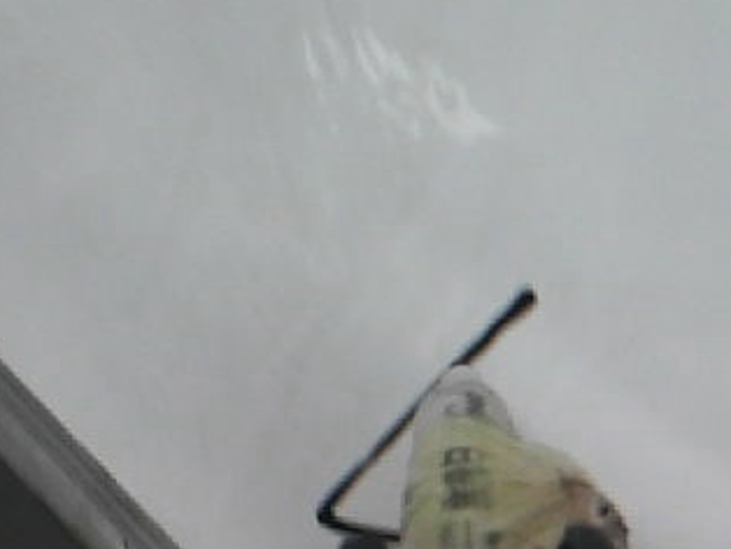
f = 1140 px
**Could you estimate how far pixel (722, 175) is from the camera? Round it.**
21 centimetres

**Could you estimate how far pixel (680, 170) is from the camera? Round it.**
21 centimetres

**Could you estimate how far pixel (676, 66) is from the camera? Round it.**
21 centimetres

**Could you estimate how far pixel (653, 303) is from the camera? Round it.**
21 centimetres

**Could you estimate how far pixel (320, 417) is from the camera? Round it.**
26 centimetres

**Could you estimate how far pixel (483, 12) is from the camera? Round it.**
23 centimetres

